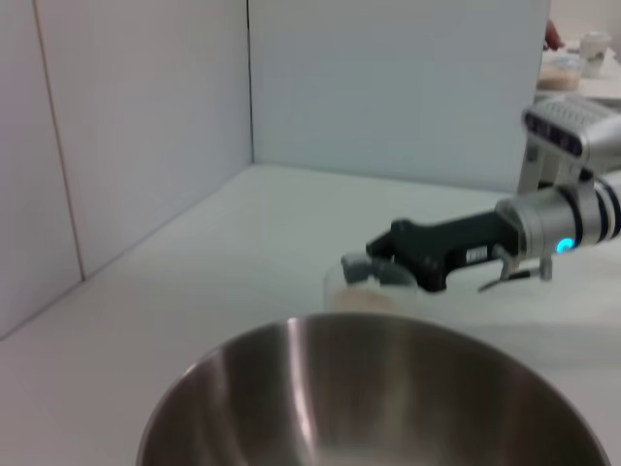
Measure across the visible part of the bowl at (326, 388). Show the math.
True span ≈ 21.1 cm
Opposite edges: (170, 389), (553, 389)
Span in pixels = 553 - 170 = 383 px
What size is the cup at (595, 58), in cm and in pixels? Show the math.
True span ≈ 13.1 cm
Opposite edges: (595, 32), (595, 77)
Span in pixels = 77 - 32 = 45 px
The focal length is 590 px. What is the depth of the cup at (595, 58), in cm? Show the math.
Depth = focal length · true span / span in pixels = 590 · 13.1 / 45 = 171.8 cm
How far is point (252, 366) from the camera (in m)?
0.372
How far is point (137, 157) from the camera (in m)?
0.644
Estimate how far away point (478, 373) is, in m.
0.365
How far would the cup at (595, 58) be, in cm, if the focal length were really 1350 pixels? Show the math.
Depth = focal length · true span / span in pixels = 1350 · 13.1 / 45 = 393.0 cm
